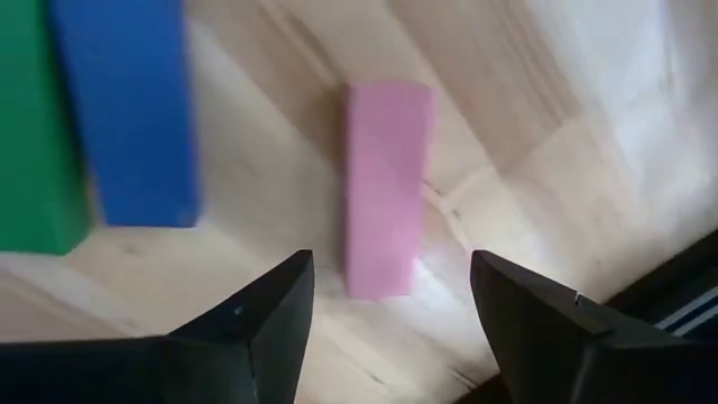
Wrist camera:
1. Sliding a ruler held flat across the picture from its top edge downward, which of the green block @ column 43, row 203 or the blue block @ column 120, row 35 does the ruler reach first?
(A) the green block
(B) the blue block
B
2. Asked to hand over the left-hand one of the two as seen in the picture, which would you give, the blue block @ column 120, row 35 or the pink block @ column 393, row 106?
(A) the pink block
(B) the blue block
B
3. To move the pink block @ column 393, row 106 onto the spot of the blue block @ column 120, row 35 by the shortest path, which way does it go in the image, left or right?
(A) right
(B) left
B
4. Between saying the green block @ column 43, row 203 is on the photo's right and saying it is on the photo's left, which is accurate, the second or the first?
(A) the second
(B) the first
A
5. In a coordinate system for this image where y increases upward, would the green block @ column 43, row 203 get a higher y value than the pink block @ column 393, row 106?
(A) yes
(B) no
B
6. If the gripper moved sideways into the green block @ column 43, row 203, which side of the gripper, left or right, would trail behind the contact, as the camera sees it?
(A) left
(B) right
B
